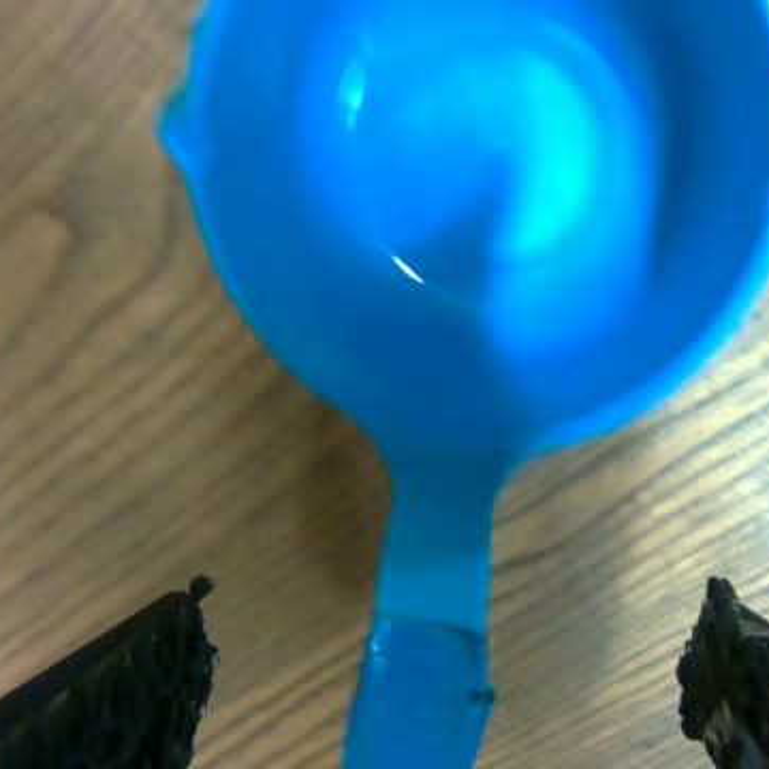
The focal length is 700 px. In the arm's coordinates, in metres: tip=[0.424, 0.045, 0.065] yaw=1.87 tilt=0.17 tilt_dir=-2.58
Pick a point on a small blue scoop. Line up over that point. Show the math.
Small blue scoop: at (505, 191)
Spot straight below the gripper: (472, 441)
Gap right in the picture ~ 0.006 m
Gap up in the picture ~ 0.058 m
Picture right, in the arm's axes = (cos(yaw), sin(yaw)) = (cos(1.87), sin(1.87)) = (-0.295, 0.956)
Picture up, in the arm's axes = (-sin(yaw), cos(yaw)) = (-0.956, -0.295)
Move = gap right * picture right + gap up * picture up = 0.006 * (-0.295, 0.956) + 0.058 * (-0.956, -0.295) = (-0.057, -0.011) m
Target = tip + move = (0.424, 0.045) + (-0.057, -0.011) = (0.367, 0.034) m
Length of the move = sqrt((-0.057)**2 + (-0.011)**2) = 0.058 m
Lined up before moving (within 0.02 m)? 0.058 >= 0.02, so no
